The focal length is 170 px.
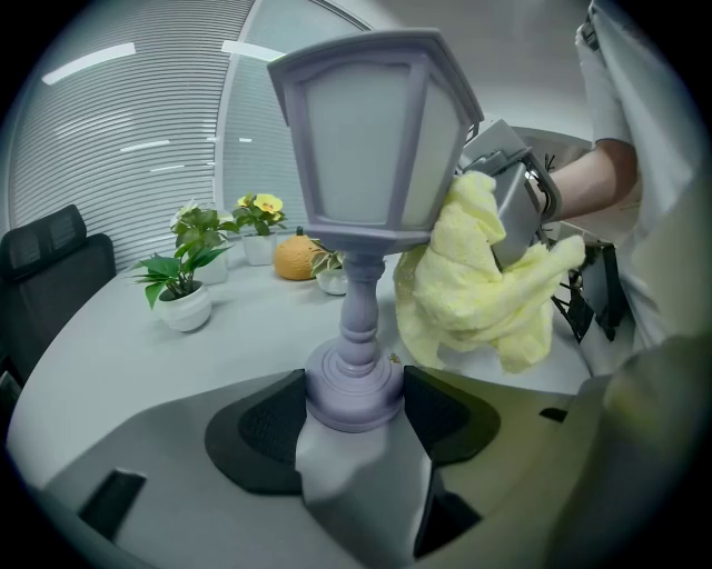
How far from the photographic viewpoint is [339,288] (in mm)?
231

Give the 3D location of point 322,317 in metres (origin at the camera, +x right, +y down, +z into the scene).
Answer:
(-0.041, 0.037, 0.192)

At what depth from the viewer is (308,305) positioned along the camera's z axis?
215mm

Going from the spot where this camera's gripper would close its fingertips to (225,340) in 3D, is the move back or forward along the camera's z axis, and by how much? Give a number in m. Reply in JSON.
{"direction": "forward", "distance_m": 0.030}

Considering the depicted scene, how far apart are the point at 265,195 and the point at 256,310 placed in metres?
0.25

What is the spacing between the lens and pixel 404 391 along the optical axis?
0.314 feet

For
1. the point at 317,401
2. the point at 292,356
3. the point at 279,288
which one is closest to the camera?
the point at 317,401

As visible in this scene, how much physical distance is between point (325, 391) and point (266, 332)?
0.323ft

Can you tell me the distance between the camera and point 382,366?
103mm

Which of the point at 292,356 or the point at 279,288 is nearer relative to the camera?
the point at 292,356

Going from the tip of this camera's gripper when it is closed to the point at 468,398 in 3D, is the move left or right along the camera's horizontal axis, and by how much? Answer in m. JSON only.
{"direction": "right", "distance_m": 0.033}

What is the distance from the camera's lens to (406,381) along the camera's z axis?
3.76 inches

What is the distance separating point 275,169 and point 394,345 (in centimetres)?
86.8

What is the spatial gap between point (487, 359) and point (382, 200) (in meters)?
0.18

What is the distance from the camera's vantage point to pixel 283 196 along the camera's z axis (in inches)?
28.08

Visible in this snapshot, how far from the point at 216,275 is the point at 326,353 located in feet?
0.88

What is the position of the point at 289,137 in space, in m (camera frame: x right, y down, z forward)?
(-0.318, -0.706, 0.609)

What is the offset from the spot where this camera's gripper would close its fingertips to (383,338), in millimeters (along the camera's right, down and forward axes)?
(19, 0, 55)

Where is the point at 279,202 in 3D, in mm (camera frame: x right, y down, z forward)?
(-162, -175, 313)

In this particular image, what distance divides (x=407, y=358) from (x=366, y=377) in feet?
0.21

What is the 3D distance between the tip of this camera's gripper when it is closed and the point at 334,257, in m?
0.13

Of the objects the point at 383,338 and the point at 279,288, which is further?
the point at 279,288

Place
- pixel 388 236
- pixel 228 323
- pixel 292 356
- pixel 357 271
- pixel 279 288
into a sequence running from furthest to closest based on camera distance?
pixel 279 288 > pixel 228 323 > pixel 292 356 > pixel 357 271 > pixel 388 236

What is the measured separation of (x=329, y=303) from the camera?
0.22 meters

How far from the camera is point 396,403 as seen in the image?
98 mm

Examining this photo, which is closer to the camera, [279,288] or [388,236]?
[388,236]

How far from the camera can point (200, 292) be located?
5.61 inches
